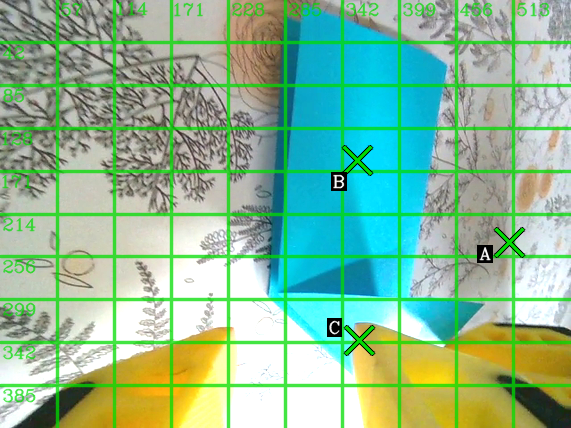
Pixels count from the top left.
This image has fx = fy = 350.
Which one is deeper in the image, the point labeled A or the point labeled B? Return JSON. {"value": "point labeled A"}
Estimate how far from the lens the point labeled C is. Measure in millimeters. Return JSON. {"value_mm": 85}
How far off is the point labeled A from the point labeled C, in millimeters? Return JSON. {"value_mm": 259}
